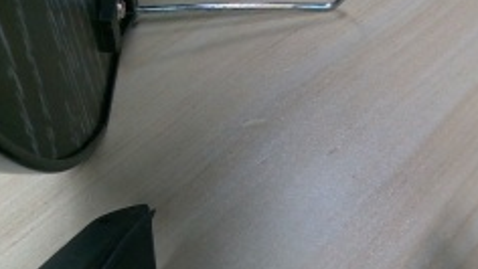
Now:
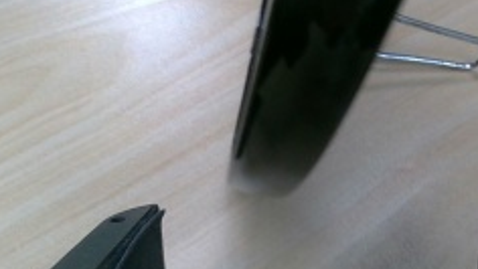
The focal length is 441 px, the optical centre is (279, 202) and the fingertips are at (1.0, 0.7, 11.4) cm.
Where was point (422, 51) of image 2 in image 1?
out of view
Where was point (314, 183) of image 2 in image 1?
[156, 155]
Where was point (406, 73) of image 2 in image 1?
[262, 22]
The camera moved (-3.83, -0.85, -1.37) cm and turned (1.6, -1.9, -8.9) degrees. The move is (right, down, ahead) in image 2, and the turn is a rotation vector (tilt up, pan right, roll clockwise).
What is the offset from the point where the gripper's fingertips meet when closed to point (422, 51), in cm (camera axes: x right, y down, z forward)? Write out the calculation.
Match in image 1: out of view, so can't triangulate
Estimated depth: about 16.9 cm
Right of the camera = (x - centre x) * depth / focal length = (422 - 279) * 16.9 / 441 = 5.5 cm
Down from the camera = (y - centre y) * depth / focal length = (51 - 202) * 16.9 / 441 = -5.8 cm
From the fingertips = (right, down, depth) - fingertips = (5.5, -5.8, 16.9) - (1.0, 0.7, 11.4) = (4.5, -6.5, 5.5) cm
Between the fingers? no
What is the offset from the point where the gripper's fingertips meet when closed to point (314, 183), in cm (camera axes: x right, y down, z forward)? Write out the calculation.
Match in image 1: (156, 155)
Lens distortion: small
With the camera's turn undone = (156, 155) rotated by (-1.6, 1.9, 8.9) degrees = (180, 151)
Parallax in x = 180 - 314 = -134 px
Pixels from centre = 180 - 279 = -99 px
Depth = (focal length * move right - pixels from centre * move ahead) / parallax = (441 * (-3.83) - (-99) * (-1.37)) / (-134) = (-1689.03 - 135.63) / (-134) = -1824.66 / (-134) = 13.6 cm
Right of the camera = (x - centre x) * depth / focal length = (314 - 279) * 13.6 / 441 = 1.1 cm
Down from the camera = (y - centre y) * depth / focal length = (183 - 202) * 13.6 / 441 = -0.6 cm
From the fingertips = (right, down, depth) - fingertips = (1.1, -0.6, 13.6) - (1.0, 0.7, 11.4) = (0.1, -1.3, 2.2) cm
Between the fingers? no
